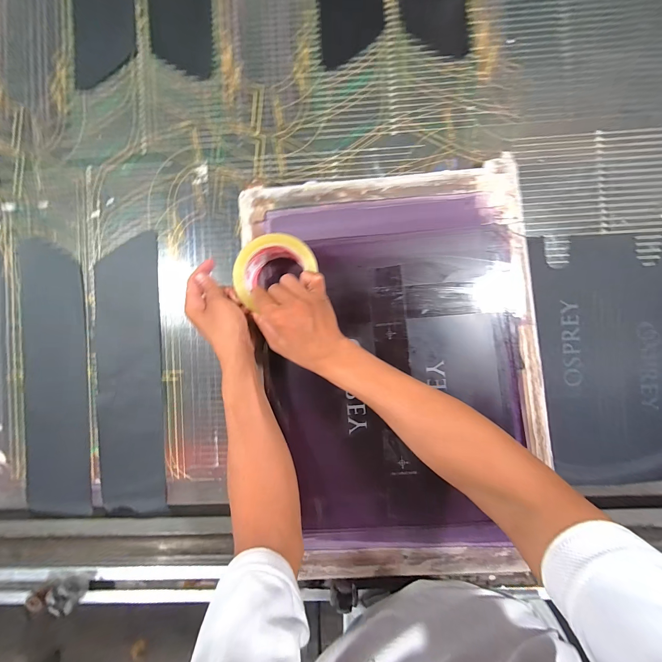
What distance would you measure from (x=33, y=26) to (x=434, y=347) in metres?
0.83

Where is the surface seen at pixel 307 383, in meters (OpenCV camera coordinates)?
(-0.034, 0.074, 0.407)

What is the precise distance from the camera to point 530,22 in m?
0.44

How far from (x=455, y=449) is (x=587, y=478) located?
326 millimetres

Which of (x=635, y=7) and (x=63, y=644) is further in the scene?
(x=63, y=644)

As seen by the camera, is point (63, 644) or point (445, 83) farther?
point (63, 644)

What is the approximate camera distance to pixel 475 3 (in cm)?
44.2

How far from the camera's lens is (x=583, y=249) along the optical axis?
43.4 centimetres

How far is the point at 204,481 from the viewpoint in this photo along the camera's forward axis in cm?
45.5

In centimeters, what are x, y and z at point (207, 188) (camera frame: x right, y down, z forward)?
(-19.6, -22.7, 46.1)

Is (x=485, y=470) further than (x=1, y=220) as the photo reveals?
No

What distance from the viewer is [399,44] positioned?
1.464 feet

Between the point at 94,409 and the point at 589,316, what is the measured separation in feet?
2.54

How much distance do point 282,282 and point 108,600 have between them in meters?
0.56

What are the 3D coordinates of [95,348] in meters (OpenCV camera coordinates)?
(-0.377, 0.028, 0.465)

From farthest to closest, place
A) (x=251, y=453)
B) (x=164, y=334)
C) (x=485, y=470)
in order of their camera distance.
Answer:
(x=164, y=334)
(x=251, y=453)
(x=485, y=470)

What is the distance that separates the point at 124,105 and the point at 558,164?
2.248ft

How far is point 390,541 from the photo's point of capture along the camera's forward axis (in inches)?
15.25

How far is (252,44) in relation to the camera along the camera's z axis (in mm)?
461

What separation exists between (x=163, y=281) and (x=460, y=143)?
50.8cm

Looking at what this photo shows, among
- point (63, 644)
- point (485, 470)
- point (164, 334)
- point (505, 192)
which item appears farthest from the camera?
point (63, 644)

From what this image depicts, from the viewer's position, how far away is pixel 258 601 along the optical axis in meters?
0.26

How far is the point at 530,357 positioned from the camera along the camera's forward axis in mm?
393
